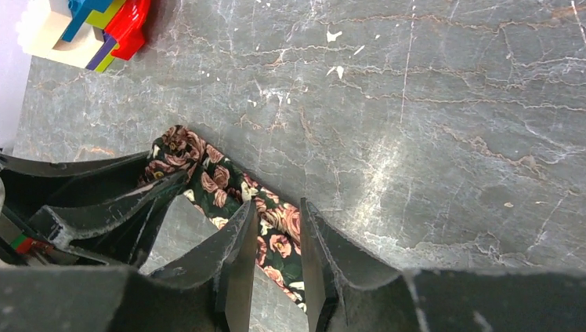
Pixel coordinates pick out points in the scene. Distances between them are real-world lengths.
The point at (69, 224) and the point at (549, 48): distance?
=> Around 0.241 meters, point to point.
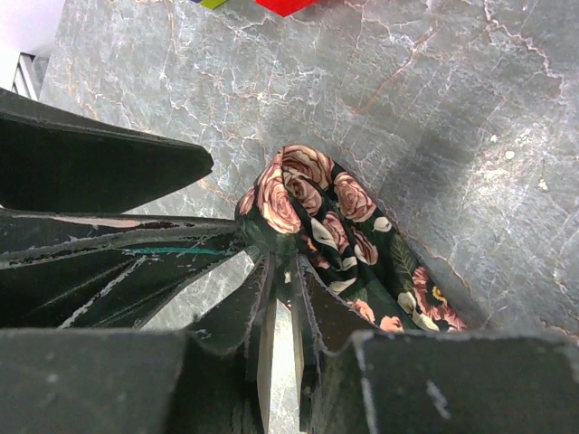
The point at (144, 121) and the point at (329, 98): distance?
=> Around 0.165 meters, point to point.
